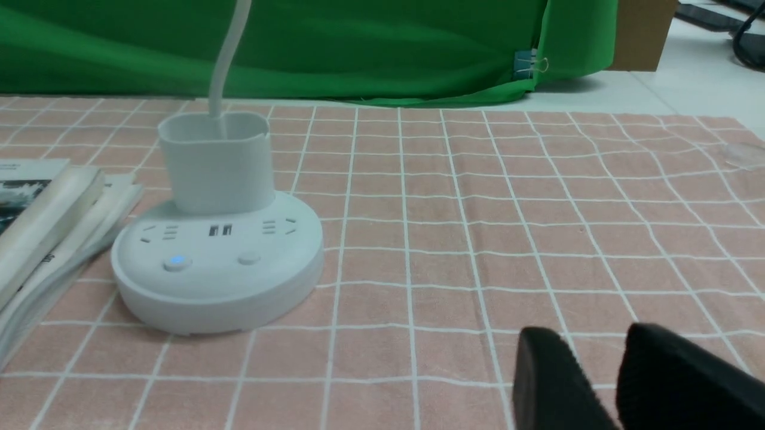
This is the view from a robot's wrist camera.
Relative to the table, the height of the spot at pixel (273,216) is 3.1 cm.
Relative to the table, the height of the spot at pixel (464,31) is 7.5 cm.
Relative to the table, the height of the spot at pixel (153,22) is 7.9 cm.
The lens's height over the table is 24.5 cm.
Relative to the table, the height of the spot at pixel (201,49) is 5.0 cm.
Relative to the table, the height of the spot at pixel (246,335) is 0.0 cm.
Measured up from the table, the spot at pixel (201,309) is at 2.3 cm.
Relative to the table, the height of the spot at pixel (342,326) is 0.0 cm.
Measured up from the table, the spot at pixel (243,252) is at 3.1 cm.
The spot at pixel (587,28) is 8.2 cm above the table.
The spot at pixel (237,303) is 2.3 cm above the table.
